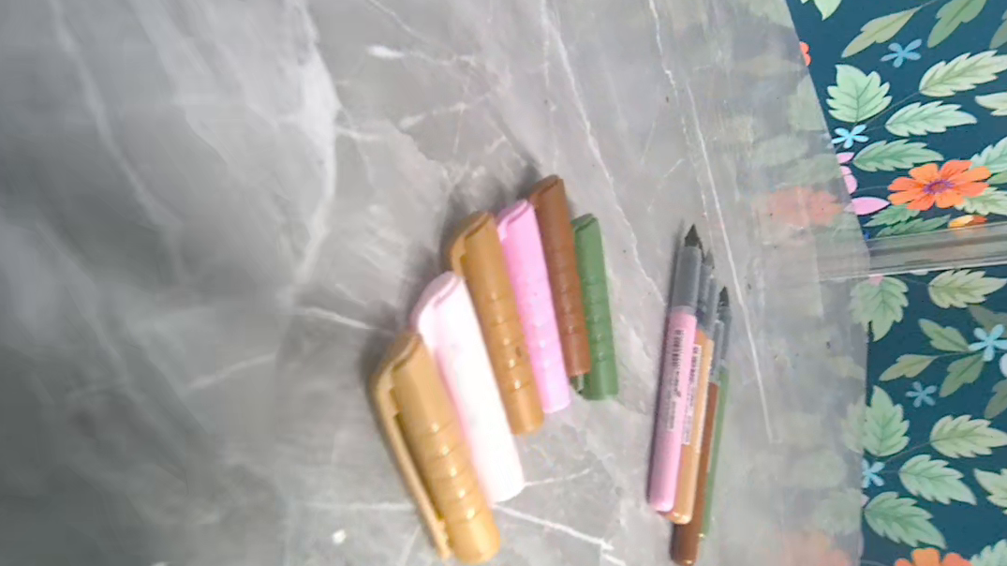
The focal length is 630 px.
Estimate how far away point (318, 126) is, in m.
0.138
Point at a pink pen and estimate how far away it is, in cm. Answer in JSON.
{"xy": [518, 228], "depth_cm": 17.8}
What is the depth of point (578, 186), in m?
0.223
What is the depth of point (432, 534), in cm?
16.0
